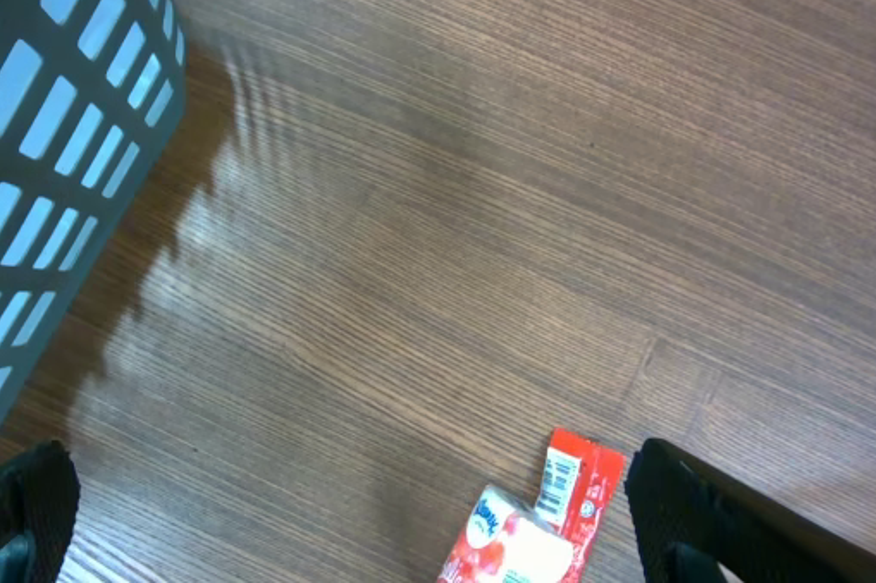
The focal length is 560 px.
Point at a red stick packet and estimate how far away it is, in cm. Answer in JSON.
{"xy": [582, 473], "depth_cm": 27.0}
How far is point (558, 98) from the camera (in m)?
0.30
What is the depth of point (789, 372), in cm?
28.0
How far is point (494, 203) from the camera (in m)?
0.29
